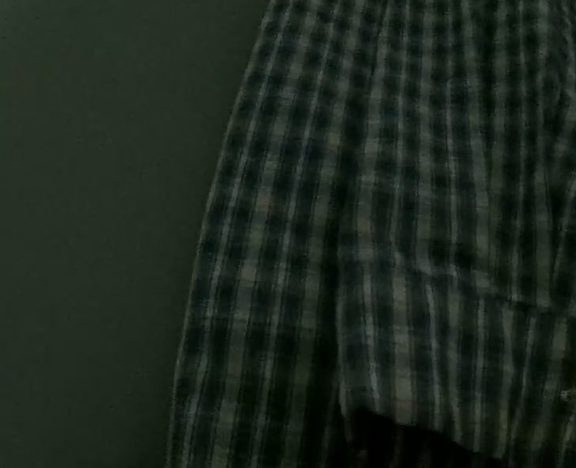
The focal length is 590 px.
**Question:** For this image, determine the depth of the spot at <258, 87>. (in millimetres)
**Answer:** The range from the camera to the spot at <258, 87> is 185 millimetres.

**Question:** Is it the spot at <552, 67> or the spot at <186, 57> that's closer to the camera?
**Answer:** Depth-wise, of the spot at <552, 67> and the spot at <186, 57>, the nearer is the spot at <552, 67>.

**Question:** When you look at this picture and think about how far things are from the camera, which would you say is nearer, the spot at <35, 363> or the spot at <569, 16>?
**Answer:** The nearer to the camera, of the spot at <35, 363> and the spot at <569, 16>, is the spot at <35, 363>.

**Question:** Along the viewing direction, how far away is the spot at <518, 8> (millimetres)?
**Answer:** Relative to the camera, the spot at <518, 8> sits at a depth of 197 millimetres.

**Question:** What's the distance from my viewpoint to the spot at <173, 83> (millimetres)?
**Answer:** The estimated depth of the spot at <173, 83> from the camera is 213 millimetres.

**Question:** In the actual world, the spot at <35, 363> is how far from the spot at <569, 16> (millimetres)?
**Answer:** The distance separating the spot at <35, 363> and the spot at <569, 16> is roughly 228 millimetres.

